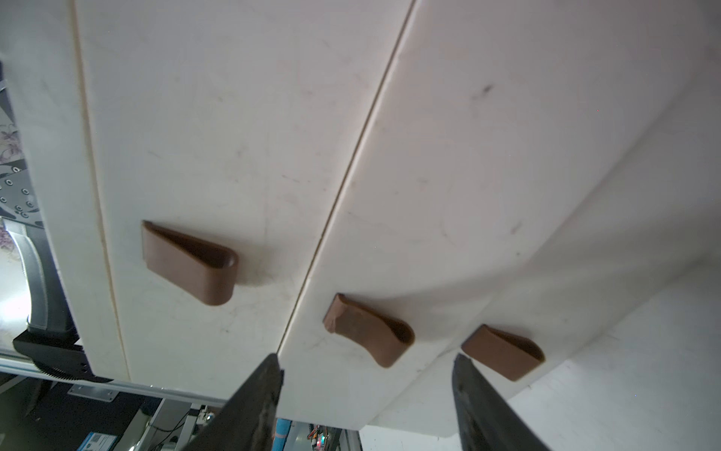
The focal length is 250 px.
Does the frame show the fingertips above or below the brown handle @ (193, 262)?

In the frame, the fingertips are below the brown handle @ (193, 262).

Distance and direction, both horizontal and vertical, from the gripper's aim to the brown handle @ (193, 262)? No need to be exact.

Slide 6 cm to the left and 4 cm up.

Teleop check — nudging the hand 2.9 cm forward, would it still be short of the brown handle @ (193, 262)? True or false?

False

